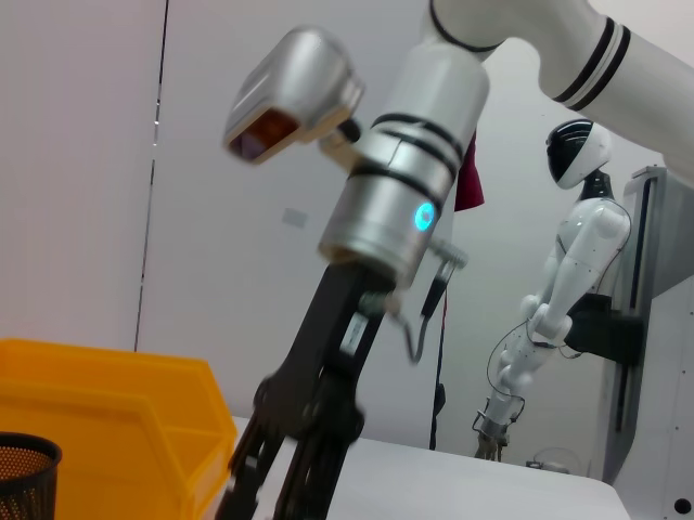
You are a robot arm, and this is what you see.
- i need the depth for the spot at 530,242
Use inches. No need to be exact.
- Approx. 96 in.
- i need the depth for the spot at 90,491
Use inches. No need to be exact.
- Approx. 18 in.
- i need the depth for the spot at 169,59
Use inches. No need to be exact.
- Approx. 35 in.
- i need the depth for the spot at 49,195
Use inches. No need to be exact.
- Approx. 27 in.
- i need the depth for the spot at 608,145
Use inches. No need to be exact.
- Approx. 80 in.
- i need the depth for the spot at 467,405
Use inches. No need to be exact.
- Approx. 97 in.
